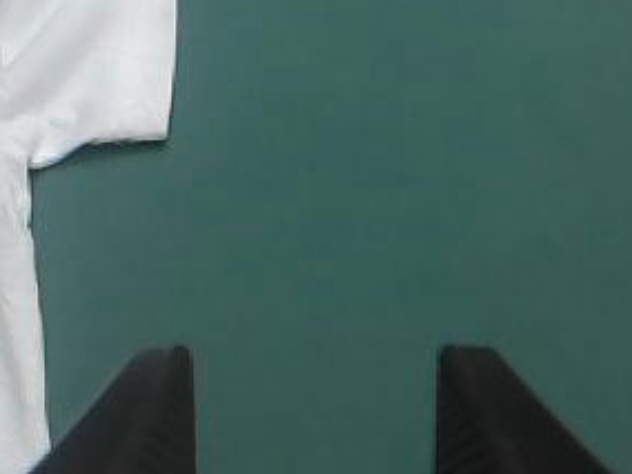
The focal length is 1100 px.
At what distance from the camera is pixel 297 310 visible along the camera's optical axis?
418mm

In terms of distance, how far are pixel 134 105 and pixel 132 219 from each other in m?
0.05

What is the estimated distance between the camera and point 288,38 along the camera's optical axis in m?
0.48

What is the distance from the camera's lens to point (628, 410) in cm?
41.6

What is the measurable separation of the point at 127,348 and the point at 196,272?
40 mm

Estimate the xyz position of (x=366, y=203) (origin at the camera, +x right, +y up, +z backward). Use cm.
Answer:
(2.0, 1.4, -44.6)

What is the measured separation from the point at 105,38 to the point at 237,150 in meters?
0.08

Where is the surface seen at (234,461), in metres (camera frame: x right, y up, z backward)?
(-0.028, -0.077, -0.387)

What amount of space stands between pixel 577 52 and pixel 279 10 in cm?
13.8

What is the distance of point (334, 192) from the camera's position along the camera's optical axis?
0.45 metres

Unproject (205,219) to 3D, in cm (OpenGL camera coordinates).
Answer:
(-4.3, 0.7, -43.3)

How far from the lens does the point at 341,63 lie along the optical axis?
0.48 metres

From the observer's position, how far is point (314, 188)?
44.6cm

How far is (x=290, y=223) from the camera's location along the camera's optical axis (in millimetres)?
436

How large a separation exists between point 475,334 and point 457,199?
6.0 cm

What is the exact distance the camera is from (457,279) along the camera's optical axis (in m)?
0.43

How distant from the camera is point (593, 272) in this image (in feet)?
1.46

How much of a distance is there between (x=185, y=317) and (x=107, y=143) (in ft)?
0.27
